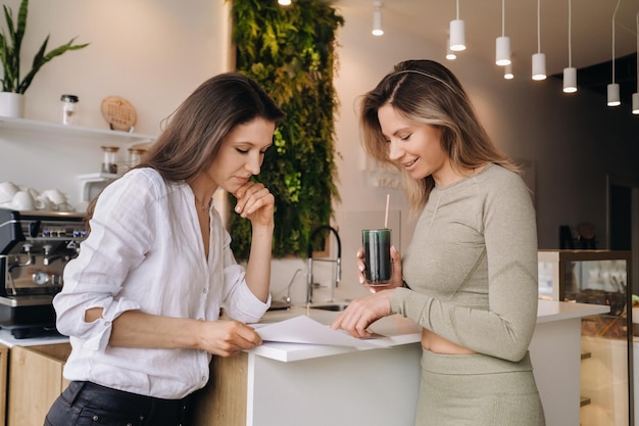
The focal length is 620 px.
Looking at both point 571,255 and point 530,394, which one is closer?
point 530,394

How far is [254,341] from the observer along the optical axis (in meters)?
1.27

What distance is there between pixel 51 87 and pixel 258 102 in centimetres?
227

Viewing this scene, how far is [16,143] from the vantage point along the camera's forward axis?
3.16 meters

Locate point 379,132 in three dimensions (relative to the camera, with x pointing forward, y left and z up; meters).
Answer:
(1.84, -0.18, 0.24)

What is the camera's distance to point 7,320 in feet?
8.03

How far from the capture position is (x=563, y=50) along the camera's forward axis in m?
5.96

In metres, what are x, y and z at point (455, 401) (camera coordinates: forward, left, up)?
(1.46, -0.32, -0.44)

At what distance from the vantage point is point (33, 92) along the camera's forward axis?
3.20 metres

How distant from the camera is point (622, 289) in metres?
3.21

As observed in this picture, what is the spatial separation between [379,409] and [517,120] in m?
5.60

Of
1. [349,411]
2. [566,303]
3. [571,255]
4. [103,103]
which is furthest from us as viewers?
[103,103]

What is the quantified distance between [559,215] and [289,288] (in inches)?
164

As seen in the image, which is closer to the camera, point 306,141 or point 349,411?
point 349,411

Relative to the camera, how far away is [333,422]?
150 cm

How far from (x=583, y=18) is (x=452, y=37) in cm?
247

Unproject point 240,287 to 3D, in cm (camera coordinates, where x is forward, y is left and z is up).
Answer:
(163, 21, -20)

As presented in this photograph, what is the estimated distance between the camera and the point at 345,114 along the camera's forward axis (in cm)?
485

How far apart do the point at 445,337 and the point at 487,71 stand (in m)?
5.37

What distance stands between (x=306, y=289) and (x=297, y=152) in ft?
3.26

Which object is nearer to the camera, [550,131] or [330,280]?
[330,280]

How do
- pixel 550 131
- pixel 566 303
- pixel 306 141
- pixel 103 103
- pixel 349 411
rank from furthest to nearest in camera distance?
pixel 550 131 > pixel 306 141 > pixel 103 103 > pixel 566 303 > pixel 349 411

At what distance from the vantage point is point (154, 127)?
374 centimetres
